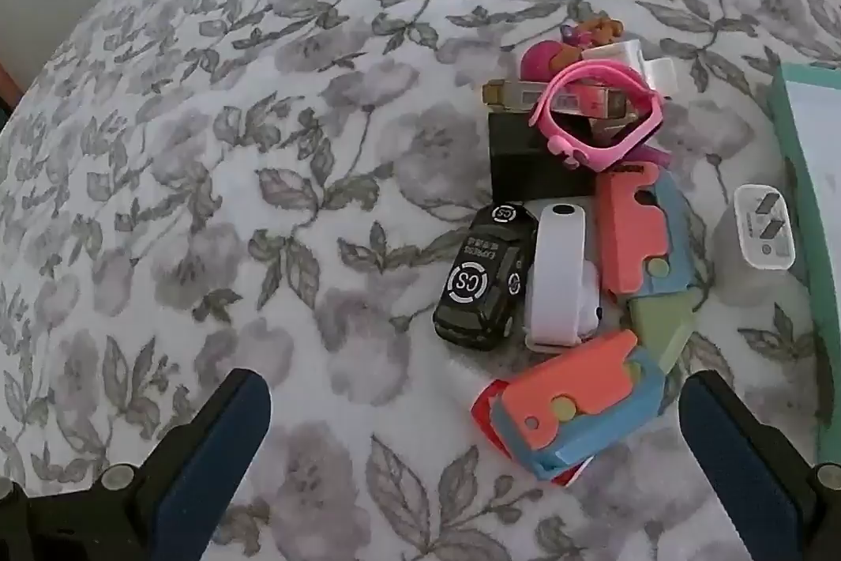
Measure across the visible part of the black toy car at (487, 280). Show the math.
Real span ≈ 7.2 cm
Endpoints: (463, 347), (516, 203)
Span in the image = √((516 - 463)² + (347 - 203)²) = 153 px
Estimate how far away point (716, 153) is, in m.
0.251
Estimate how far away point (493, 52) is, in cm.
31.3
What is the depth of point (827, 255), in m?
0.179
